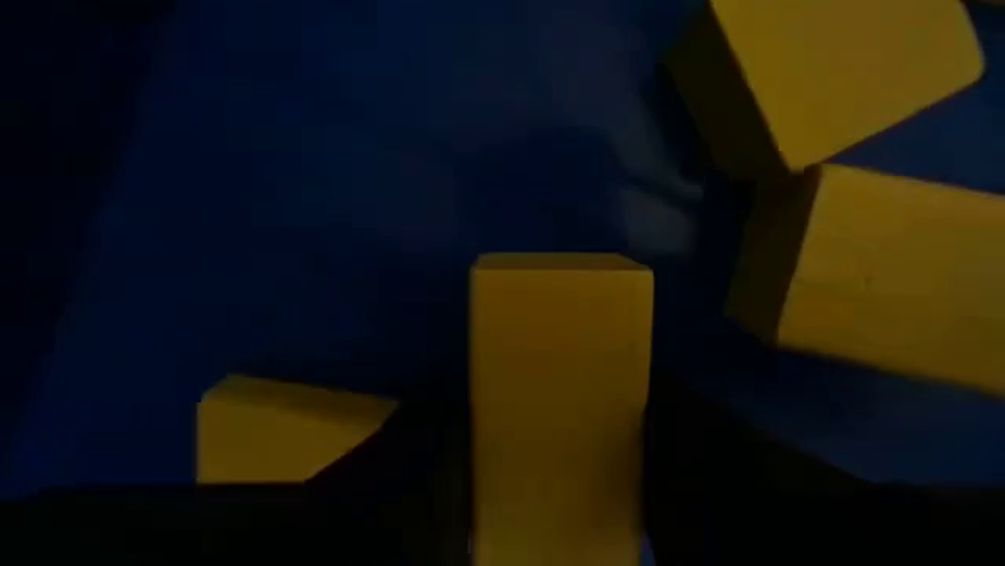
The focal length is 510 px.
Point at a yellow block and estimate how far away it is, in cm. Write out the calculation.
Pixel: (559, 304)
Endpoints: (471, 410), (643, 410)
Apparent size = 643 - 471 = 172 px
True size ≈ 2.9 cm
Depth = focal length * true size / apparent size = 510 * 2.9 / 172 = 8.6 cm
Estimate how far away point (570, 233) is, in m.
0.109
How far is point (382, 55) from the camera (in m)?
0.105
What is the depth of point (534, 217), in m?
0.108
